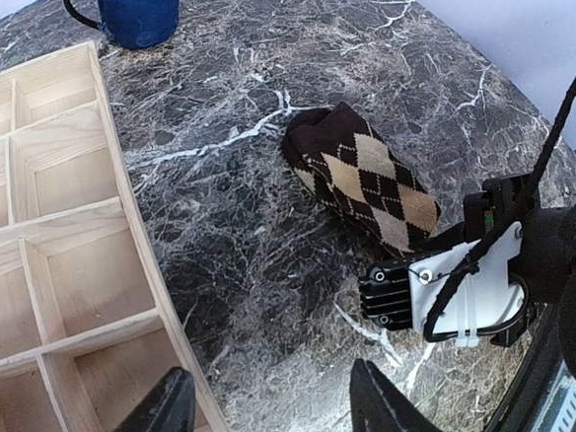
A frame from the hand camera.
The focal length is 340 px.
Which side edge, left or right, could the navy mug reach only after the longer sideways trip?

Right.

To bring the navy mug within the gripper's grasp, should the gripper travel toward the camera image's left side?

Yes.

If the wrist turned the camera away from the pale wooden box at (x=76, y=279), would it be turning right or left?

Right.

